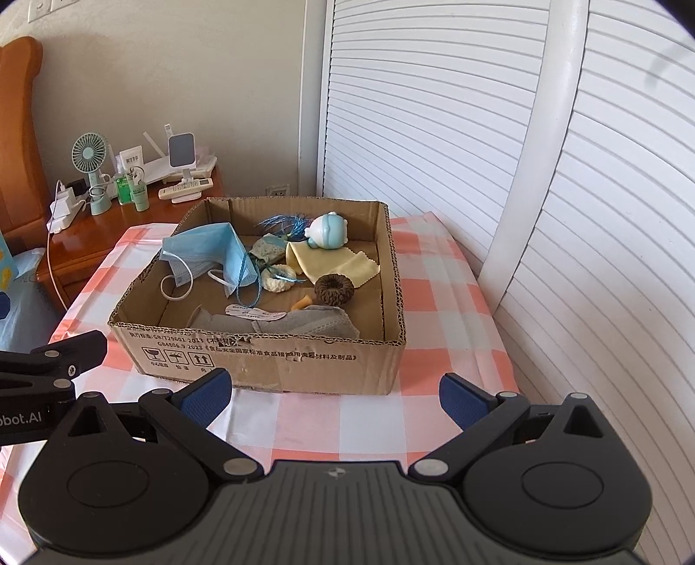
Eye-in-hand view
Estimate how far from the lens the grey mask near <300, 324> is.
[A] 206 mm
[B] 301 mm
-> B
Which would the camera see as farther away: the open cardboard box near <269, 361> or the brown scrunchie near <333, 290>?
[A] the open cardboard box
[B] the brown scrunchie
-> B
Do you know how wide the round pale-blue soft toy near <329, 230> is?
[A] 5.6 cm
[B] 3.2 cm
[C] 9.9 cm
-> A
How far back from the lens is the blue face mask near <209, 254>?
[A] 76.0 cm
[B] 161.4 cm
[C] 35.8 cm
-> C
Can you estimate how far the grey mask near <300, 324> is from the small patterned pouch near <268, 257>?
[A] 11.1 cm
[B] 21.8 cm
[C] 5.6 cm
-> A
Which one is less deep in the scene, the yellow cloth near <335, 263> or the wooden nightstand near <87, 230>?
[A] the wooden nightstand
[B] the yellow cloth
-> B
